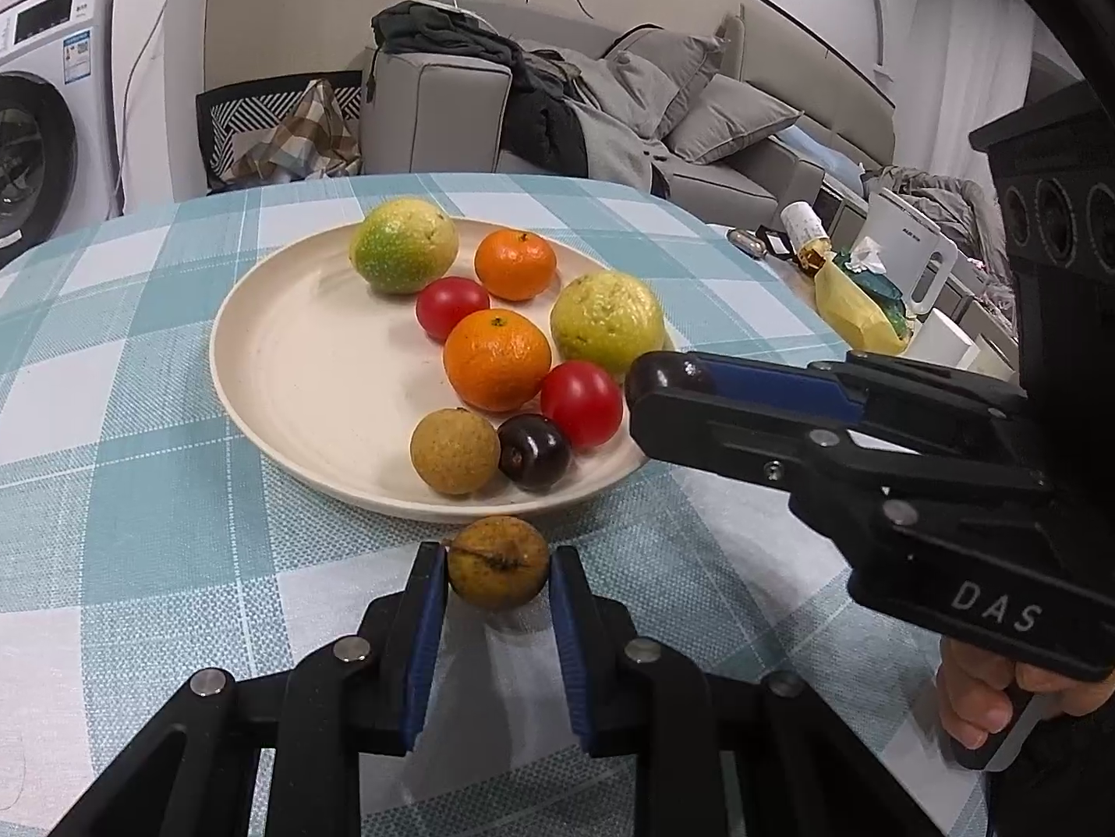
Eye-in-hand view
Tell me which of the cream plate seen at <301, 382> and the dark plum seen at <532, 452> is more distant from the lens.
the cream plate
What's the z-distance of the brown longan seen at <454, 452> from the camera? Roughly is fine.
14cm
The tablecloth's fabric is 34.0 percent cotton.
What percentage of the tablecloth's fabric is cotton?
34.0 percent
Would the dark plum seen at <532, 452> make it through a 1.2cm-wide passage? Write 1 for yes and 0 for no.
0
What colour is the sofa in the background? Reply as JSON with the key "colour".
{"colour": "grey"}
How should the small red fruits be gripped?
Gently, to avoid squashing them
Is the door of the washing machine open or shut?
The washing machine door looks shut.
